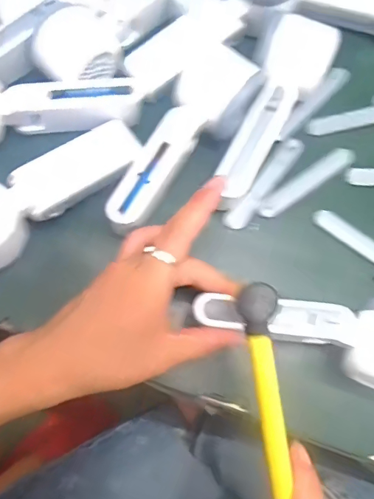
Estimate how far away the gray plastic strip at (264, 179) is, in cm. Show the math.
Edges: (298, 139), (229, 228)
Physical span ≈ 9.3 cm
Apparent span = sqrt((298 - 229)^2 + (228 - 139)^2) = 113 px
Focal length ≈ 440 px
Depth = focal length * physical span / apparent span = 440 * 9.3 / 113 = 36.2 cm
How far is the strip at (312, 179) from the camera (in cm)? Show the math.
Edges: (259, 213), (352, 151)
Physical span ≈ 9.3 cm
Apparent span = sqrt((352 - 259)^2 + (213 - 151)^2) = 112 px
Depth = focal length * physical span / apparent span = 440 * 9.3 / 112 = 36.5 cm
